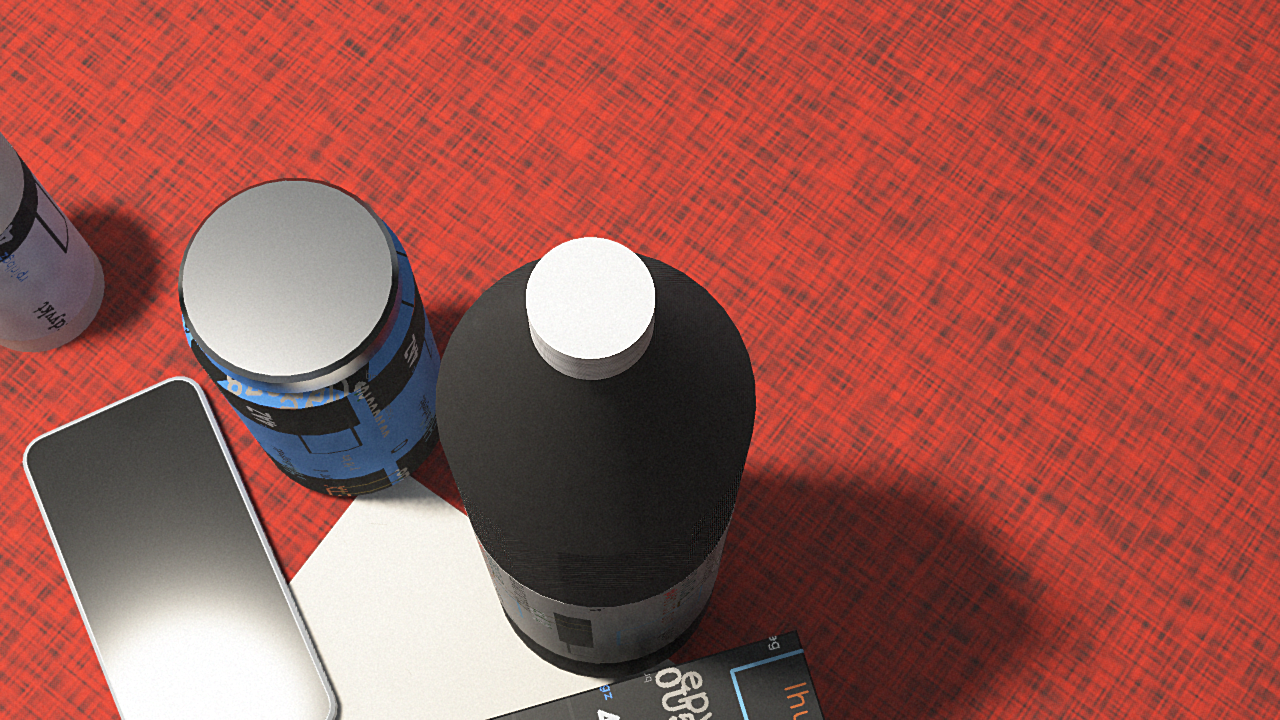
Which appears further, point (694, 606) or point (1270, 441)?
point (1270, 441)

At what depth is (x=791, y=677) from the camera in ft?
1.93

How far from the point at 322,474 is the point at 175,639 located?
89 millimetres

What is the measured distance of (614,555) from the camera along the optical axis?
1.532ft

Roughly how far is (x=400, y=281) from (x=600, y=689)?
15.3 centimetres

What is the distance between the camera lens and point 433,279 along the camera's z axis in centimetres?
73.9

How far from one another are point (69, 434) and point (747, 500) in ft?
0.91

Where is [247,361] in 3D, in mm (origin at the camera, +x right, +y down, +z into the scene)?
(-128, 0, 570)

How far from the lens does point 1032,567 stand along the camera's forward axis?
0.70 metres

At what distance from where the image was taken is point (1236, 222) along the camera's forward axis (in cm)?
75.0

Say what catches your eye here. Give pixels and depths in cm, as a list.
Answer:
- bottle (598,450): 43.7 cm

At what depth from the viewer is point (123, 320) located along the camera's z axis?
0.73m

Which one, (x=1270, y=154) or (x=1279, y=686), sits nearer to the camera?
(x=1279, y=686)

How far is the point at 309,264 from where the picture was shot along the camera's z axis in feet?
1.90

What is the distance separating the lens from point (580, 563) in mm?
477

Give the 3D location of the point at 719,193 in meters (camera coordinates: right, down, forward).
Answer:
(0.034, -0.072, 0.752)

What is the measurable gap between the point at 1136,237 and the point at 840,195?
12.8 cm

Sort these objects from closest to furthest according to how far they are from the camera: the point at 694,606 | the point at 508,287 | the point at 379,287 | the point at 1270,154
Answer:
the point at 508,287 < the point at 379,287 < the point at 694,606 < the point at 1270,154
